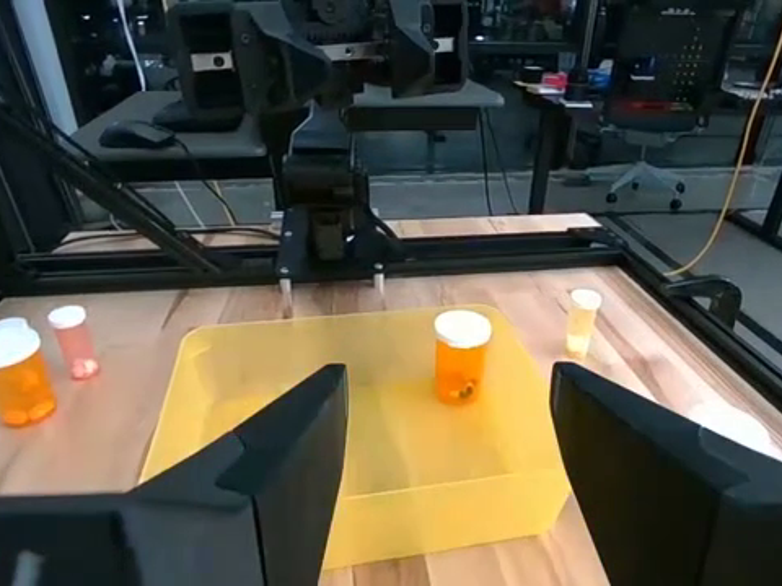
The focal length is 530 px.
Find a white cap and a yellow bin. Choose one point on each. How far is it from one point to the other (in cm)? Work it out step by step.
White cap: pixel (463, 326), depth ≈ 41.1 cm
Yellow bin: pixel (448, 485), depth ≈ 27.3 cm
Difference across the image ≈ 7.7 cm
Depth difference = 41.1 - 27.3 = 13.8 cm
Total distance = sqrt(difference across the image^2 + depth difference^2) = sqrt(7.7^2 + 13.8^2) = 15.8 cm
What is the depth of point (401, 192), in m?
3.221
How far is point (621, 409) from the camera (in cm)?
8.0
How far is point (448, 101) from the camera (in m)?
0.908
